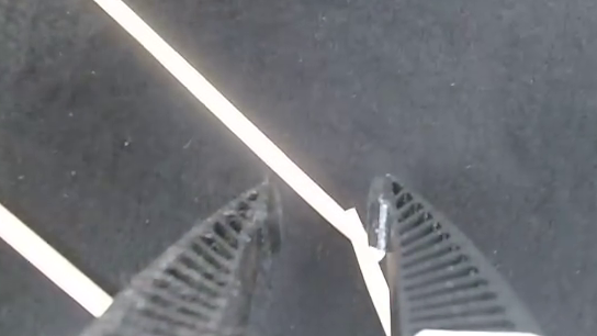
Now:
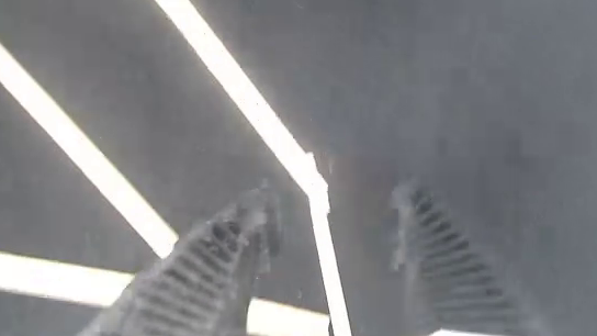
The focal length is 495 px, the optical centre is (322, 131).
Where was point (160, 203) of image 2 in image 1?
hidden
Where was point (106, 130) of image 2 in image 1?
[59, 222]
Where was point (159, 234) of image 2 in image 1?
out of view
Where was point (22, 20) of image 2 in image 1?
out of view
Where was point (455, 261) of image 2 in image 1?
on the gripper
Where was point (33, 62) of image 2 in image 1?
out of view
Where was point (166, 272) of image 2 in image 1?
on the gripper
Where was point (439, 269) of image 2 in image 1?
on the gripper
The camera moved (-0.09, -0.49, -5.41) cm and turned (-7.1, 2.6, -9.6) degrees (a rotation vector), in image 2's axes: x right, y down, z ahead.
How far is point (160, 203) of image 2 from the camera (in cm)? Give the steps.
In image 1: hidden, so can't triangulate
Depth by eye ≈ 20.6 cm
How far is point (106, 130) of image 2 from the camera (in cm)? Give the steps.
In image 1: (59, 222)
Lens distortion: small
With the camera's turn undone = (59, 222) rotated by (7.1, -2.6, 9.6) degrees = (26, 114)
Shift in x = 26 − 106 = -80 px
Pixels from centre = 26 − 322 = -296 px
Depth = (focal length × move right − pixels from centre × move ahead) ÷ shift = (495 × (-0.09) − (-296) × (-5.41)) ÷ (-80) = (-44.55 − 1601.36) ÷ (-80) = -1645.91 ÷ (-80) = 20.6 cm
